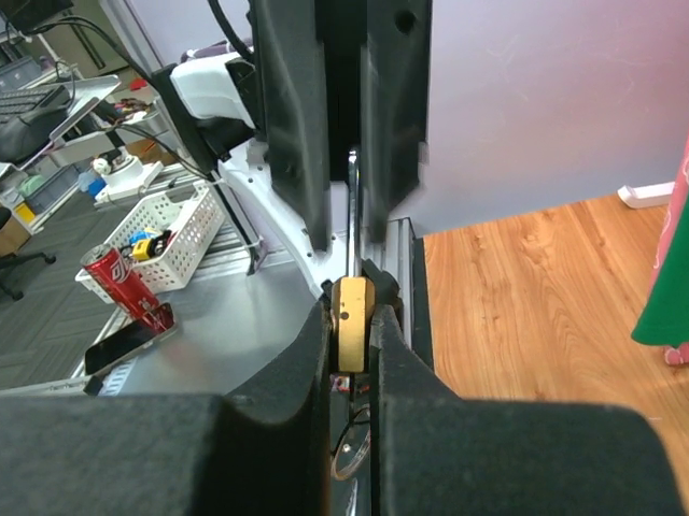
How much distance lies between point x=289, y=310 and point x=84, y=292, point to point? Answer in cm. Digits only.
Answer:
256.7
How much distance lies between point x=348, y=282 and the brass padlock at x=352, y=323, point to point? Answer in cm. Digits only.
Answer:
1.2
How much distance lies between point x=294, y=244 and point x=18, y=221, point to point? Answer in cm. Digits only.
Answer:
397.4
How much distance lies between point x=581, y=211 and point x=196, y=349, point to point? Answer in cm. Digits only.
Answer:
65.0
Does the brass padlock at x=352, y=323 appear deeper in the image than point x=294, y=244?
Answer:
No
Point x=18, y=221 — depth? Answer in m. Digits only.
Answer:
3.671
